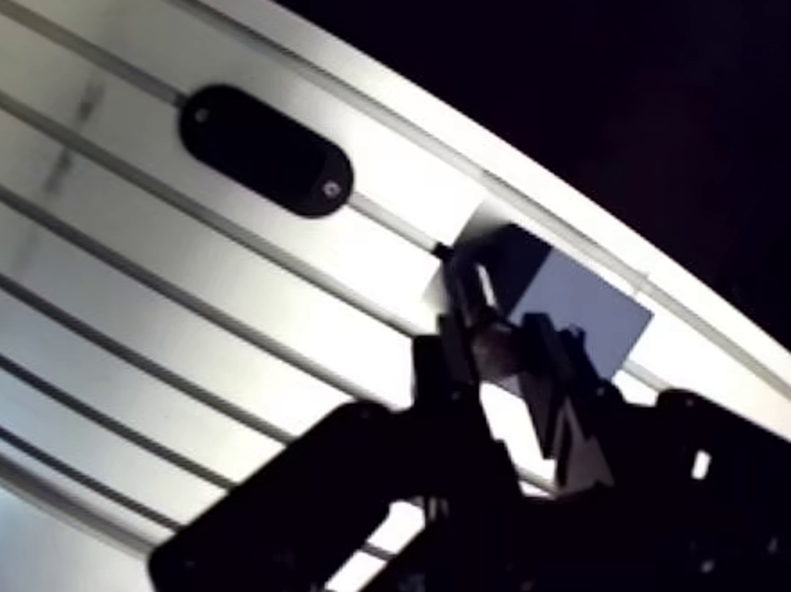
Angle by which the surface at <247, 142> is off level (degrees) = 7
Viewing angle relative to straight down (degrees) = 18
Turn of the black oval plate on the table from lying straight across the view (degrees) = 32
